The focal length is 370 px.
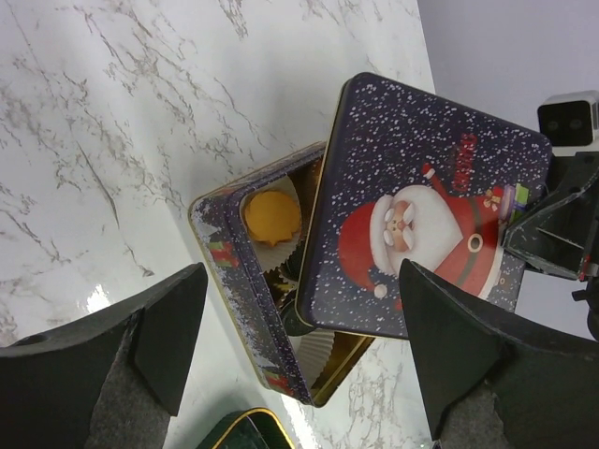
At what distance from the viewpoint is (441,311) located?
10.4 centimetres

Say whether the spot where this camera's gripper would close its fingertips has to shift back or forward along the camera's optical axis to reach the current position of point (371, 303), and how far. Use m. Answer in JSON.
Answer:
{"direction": "forward", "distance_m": 0.087}

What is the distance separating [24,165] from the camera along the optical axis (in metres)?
0.186

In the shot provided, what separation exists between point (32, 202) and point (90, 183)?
3.0 centimetres

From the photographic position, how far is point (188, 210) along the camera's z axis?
0.253 metres

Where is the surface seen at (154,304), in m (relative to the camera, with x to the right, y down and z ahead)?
(-0.041, 0.021, 0.099)

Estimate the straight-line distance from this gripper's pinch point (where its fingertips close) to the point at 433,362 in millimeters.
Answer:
61

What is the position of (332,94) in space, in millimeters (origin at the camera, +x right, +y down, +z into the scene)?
(29, -135, 376)

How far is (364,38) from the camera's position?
0.423 metres

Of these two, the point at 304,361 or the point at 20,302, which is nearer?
the point at 20,302

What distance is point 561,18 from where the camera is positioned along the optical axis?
47.9 centimetres

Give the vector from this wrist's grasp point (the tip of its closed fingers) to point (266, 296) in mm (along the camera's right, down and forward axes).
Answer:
(-22, 25, 74)

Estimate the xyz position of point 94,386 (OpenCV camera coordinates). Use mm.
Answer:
(-41, 31, 71)

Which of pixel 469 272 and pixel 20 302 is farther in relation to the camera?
pixel 469 272

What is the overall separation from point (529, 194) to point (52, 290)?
12.39 inches

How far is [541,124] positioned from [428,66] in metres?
0.262

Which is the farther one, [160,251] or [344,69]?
[344,69]

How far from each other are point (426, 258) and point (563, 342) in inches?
7.01

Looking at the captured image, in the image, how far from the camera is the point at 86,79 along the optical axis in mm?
208

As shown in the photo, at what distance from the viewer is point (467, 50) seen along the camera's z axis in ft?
1.830

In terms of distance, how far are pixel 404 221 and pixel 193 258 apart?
0.479 ft

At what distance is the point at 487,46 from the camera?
54.0 cm

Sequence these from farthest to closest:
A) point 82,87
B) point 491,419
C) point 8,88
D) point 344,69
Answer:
point 344,69 → point 82,87 → point 8,88 → point 491,419

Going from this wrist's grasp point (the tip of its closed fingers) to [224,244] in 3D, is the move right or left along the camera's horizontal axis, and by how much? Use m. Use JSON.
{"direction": "left", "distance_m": 0.048}

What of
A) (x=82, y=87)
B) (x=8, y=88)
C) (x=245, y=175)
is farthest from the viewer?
(x=245, y=175)

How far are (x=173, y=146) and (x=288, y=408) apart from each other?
23.6 cm

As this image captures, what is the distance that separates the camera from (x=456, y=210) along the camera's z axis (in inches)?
9.91
